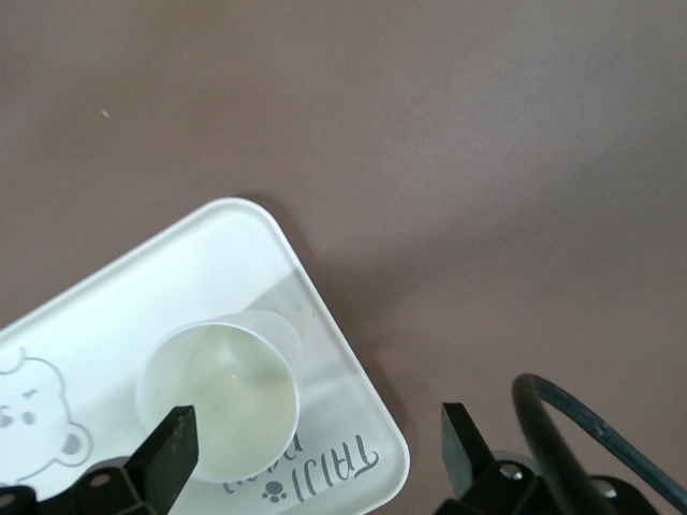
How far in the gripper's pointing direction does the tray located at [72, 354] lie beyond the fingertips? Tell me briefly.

Something like 4.6 inches.

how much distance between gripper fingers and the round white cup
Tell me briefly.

Distance is 4.6 inches.

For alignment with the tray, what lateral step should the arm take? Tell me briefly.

Roughly 6.9 inches left for the tray.

